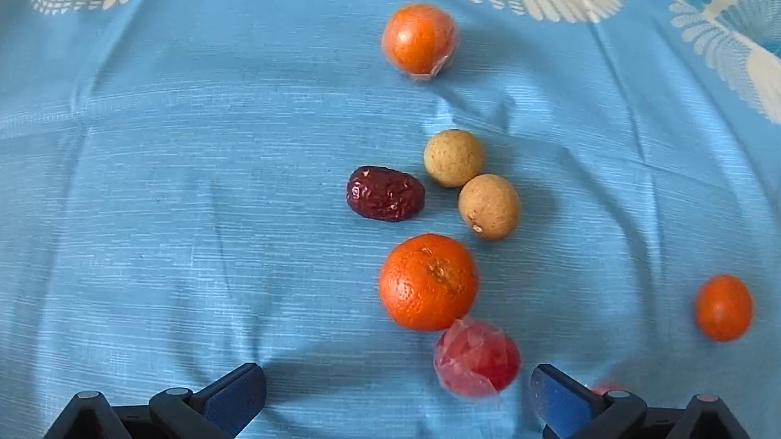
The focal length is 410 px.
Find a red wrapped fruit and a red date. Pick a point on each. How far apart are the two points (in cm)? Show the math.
Red wrapped fruit: pixel (477, 358), depth ≈ 13.8 cm
Red date: pixel (386, 193), depth ≈ 16.1 cm
Difference in the image plane ≈ 6.9 cm
Depth difference = 16.1 − 13.8 = 2.3 cm
Straight-line distance = √(difference in the image plane² + depth difference²) = √(6.9² + 2.3²) = 7.3 cm
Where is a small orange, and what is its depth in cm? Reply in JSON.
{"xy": [723, 307], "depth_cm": 16.6}
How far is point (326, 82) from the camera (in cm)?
18.6
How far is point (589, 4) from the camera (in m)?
0.25
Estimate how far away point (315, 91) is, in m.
0.18
